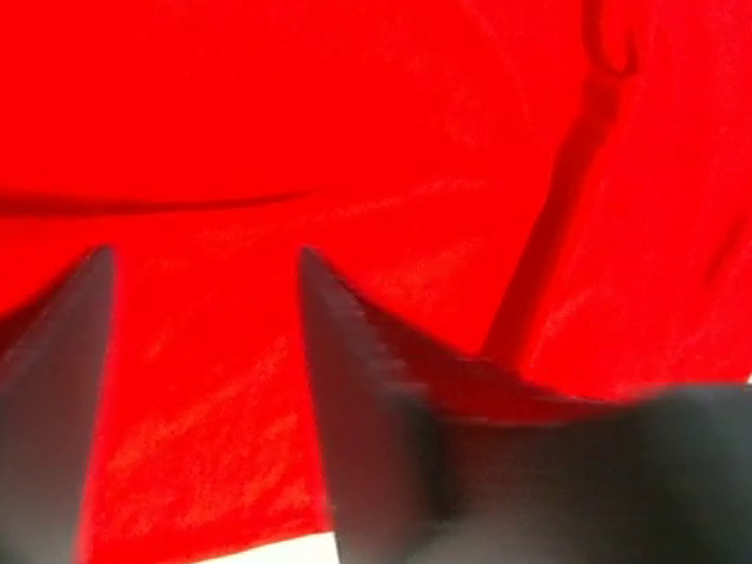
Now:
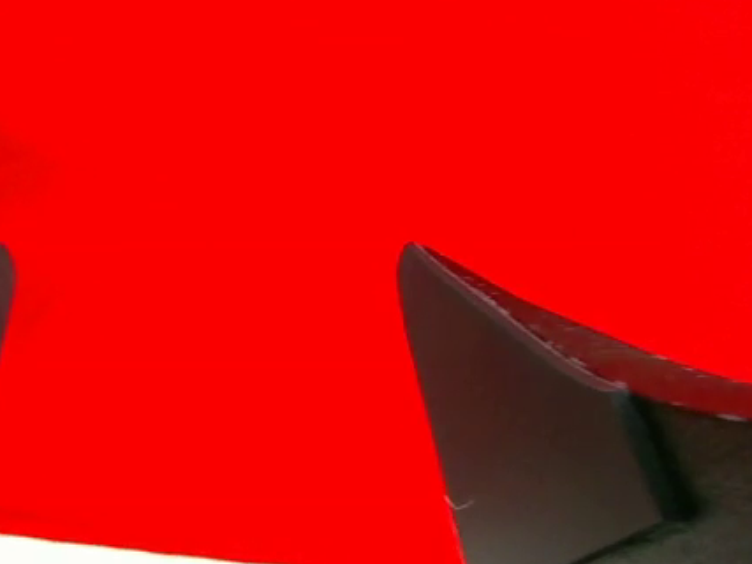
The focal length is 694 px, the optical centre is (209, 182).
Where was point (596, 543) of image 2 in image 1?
on the gripper
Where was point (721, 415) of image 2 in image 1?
on the gripper
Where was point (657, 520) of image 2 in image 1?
on the gripper
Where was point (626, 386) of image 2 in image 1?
on the gripper
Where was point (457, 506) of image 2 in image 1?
on the gripper
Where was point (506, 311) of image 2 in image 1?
on the gripper
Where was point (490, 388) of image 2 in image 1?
on the gripper
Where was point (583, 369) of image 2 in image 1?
on the gripper
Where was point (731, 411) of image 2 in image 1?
on the gripper
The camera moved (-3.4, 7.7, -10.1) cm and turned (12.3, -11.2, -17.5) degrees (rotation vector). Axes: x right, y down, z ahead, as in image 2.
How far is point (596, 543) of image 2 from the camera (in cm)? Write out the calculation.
Match in image 1: it moves with the camera, so can't triangulate
Depth by eye ≈ 7.4 cm
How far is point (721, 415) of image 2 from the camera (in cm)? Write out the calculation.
Match in image 1: it moves with the camera, so can't triangulate
Depth by eye ≈ 5.9 cm
